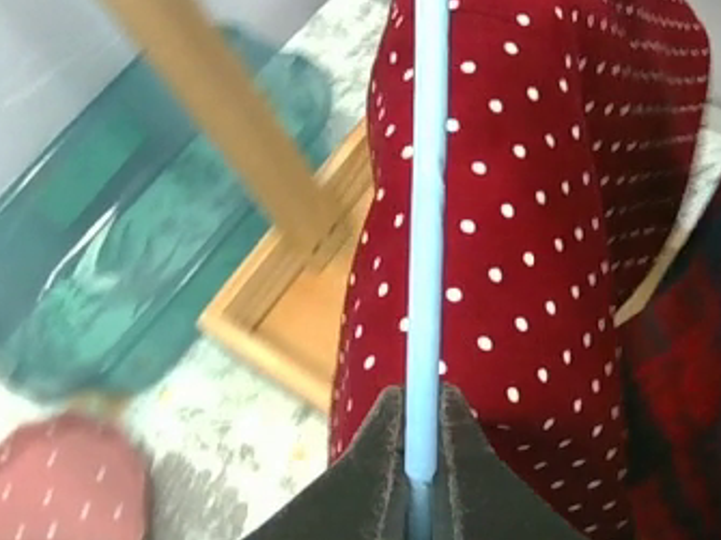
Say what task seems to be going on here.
A gripper seems to be handling a light blue rod close to some fabric, perhaps to hang or arrange it.
Where along the depth axis is the spot at [539, 160], counting from the camera?
20.4 centimetres
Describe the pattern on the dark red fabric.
It is covered in small white polka dots.
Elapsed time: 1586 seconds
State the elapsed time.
1586 seconds
What is the depth value of the spot at pixel [5, 495]?
71.8 centimetres
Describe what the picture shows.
A light blue rod runs down the view above dark gripper fingers, in front of dark red fabric with white dots, with a wooden frame and a teal see-through container nearby.
